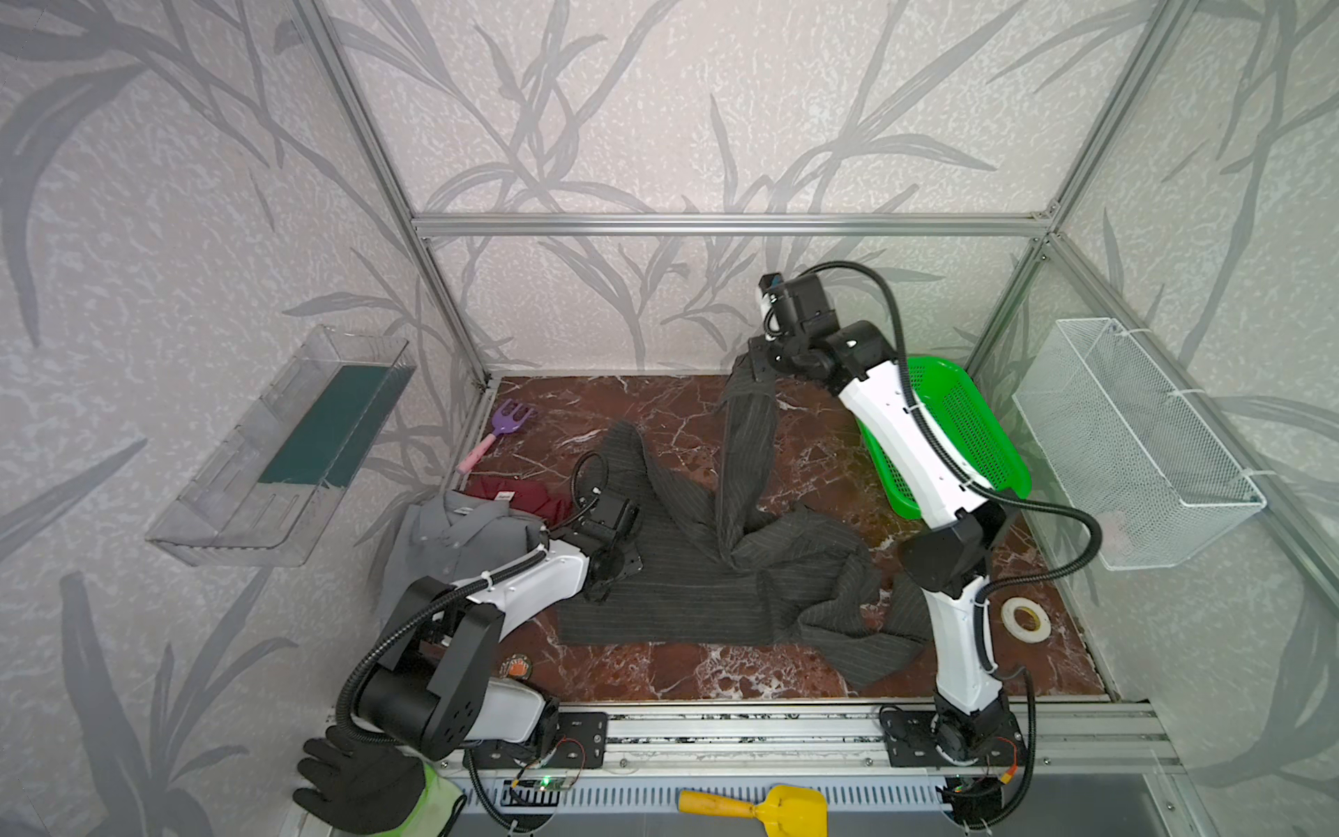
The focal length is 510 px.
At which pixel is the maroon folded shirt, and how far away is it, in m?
(531, 496), 1.018 m
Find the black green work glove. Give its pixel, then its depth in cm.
(379, 789), 70.7 cm
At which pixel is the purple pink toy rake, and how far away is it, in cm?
(505, 420), 114.7 cm
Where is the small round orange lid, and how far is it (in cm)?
(515, 665), 82.4 cm
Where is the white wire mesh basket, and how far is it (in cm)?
(1162, 499), 62.1 cm
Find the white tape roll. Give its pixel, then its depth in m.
(1012, 605), 0.884 m
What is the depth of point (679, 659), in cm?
83.3
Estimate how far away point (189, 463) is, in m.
0.575
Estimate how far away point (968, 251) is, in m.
1.050
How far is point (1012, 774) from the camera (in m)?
0.716
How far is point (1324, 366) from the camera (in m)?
0.569
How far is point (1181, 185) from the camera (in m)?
0.740
